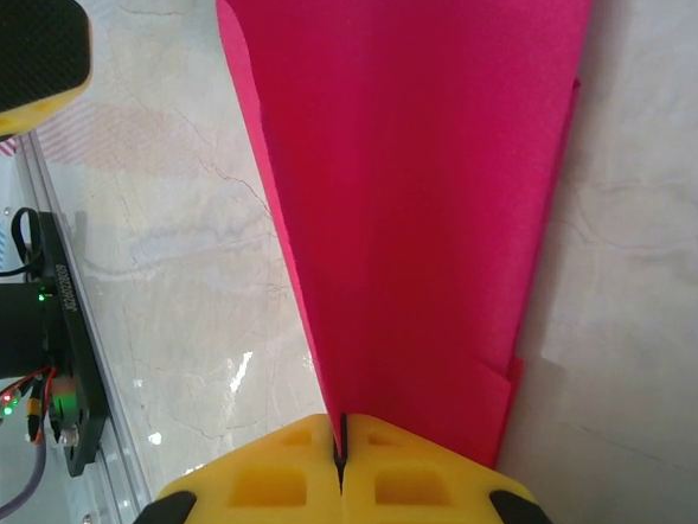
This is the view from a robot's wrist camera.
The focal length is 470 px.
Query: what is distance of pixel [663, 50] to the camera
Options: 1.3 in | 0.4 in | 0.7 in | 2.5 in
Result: 2.5 in
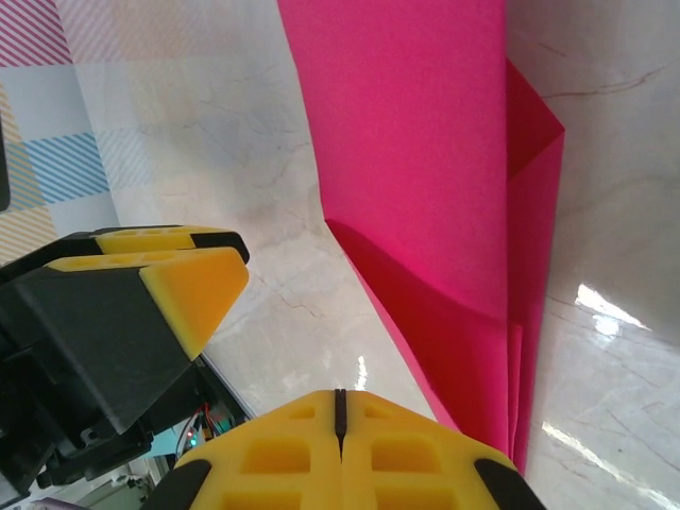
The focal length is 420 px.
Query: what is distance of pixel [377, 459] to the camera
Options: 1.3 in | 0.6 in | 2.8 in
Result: 2.8 in
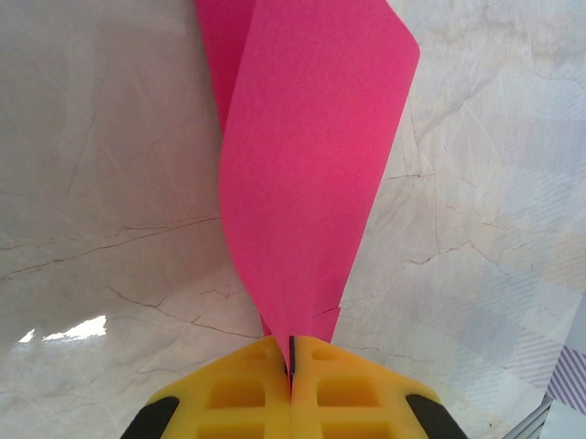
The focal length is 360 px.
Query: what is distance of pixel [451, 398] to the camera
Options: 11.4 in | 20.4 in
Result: 11.4 in
